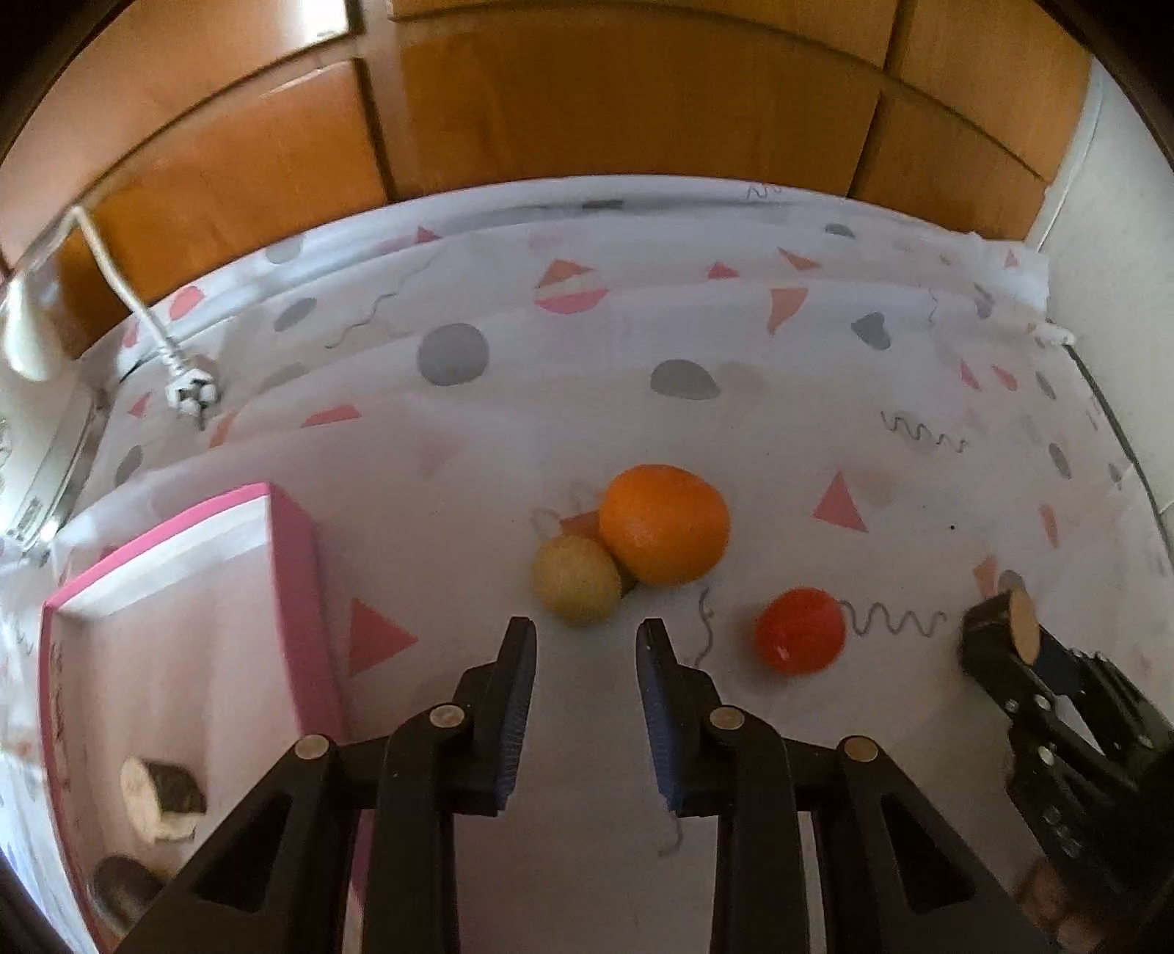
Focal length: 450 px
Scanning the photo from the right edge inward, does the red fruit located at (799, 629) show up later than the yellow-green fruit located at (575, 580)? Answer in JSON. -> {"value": "no"}
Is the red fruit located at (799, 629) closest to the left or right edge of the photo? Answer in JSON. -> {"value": "right"}
